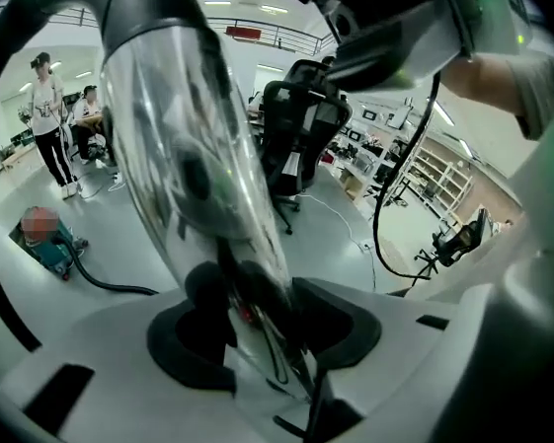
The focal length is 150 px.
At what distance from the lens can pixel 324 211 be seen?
1.79 metres

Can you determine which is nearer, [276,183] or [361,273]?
[276,183]

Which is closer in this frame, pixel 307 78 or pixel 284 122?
pixel 307 78

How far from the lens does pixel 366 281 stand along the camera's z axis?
1.22 meters

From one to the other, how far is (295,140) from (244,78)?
3817mm

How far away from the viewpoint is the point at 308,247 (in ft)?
4.34

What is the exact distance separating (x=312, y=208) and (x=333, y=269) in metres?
0.78

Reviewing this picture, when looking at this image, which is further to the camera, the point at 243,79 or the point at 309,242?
the point at 243,79

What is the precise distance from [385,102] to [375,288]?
8.031 ft

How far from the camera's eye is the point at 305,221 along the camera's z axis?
5.126ft

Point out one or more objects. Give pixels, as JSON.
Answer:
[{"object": "shiny metal wand", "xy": [192, 173]}, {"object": "vacuum cleaner", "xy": [55, 252]}]

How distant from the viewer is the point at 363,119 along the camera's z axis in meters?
1.99

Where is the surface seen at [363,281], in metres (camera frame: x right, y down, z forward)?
(0.766, 0.538, 1.210)

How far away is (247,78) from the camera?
2.81 meters

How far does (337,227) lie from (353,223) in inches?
11.53

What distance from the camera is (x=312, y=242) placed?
137.7cm

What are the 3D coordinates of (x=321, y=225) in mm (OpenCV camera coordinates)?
(476, 46, 1588)

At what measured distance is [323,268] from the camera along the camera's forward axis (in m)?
1.20
